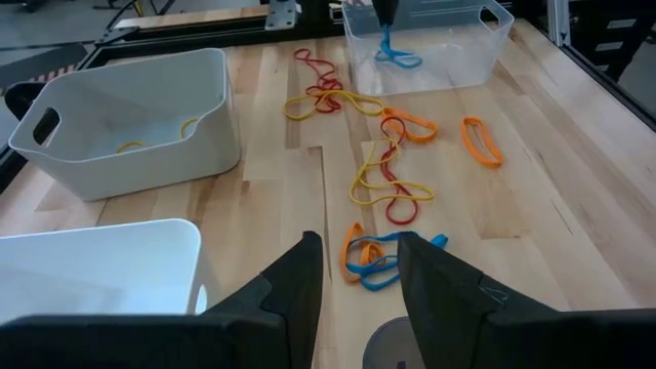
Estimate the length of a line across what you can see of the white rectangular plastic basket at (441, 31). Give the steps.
Real size ~ 18.9 cm
Edge pixels: (349, 48), (501, 48)
Size in pixels = 501 - 349 = 152 px
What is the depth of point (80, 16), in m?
3.118
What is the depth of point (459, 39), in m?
0.520
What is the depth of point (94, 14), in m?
3.114
